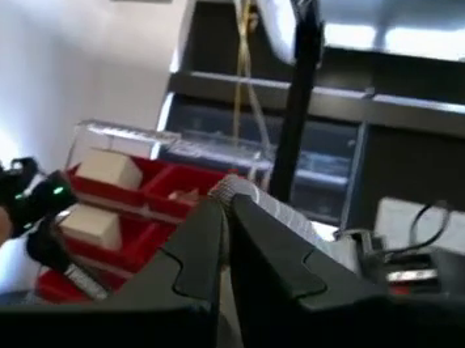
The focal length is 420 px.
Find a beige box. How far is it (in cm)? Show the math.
Location: (91, 223)
Edges: (88, 243), (99, 208)
Apparent span = √((99 − 88)² + (243 − 208)²) = 37 px
Real span ≈ 23.5 cm
Distance = focal length × real span / apparent span = 420 × 23.5 / 37 = 266.8 cm
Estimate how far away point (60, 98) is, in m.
3.258
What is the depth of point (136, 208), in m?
2.747
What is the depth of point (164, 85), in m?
3.474
